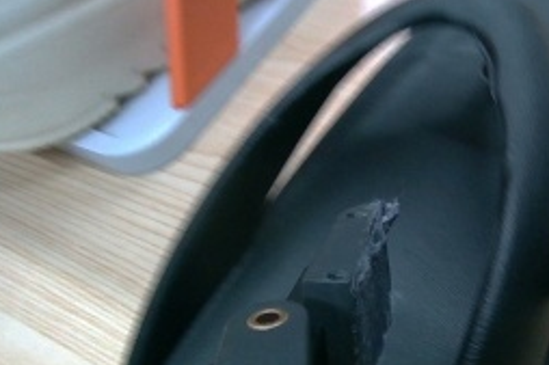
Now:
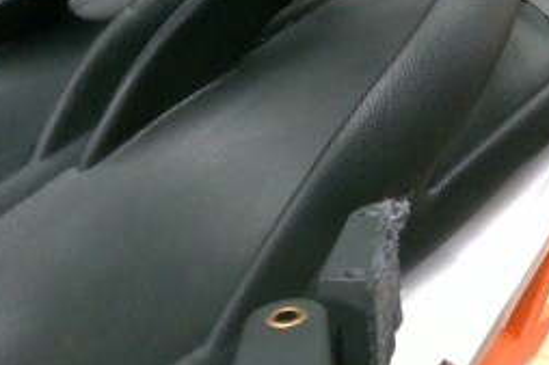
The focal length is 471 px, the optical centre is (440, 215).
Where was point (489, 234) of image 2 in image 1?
out of view
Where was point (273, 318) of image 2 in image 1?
on the gripper
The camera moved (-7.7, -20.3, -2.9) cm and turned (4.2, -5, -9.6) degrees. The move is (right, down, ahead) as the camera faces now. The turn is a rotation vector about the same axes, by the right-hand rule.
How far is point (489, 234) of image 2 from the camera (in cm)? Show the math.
Match in image 1: out of view, so can't triangulate
Depth by eye ~ 14.9 cm
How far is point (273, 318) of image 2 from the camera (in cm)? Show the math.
Match in image 1: it moves with the camera, so can't triangulate
Depth by eye ~ 7.0 cm
